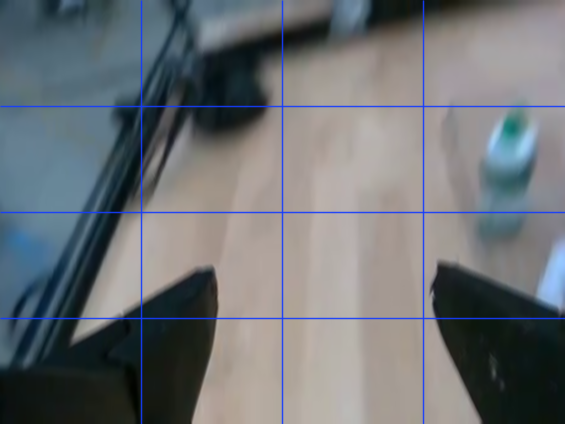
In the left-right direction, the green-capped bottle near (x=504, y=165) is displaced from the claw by 13.9 cm right.
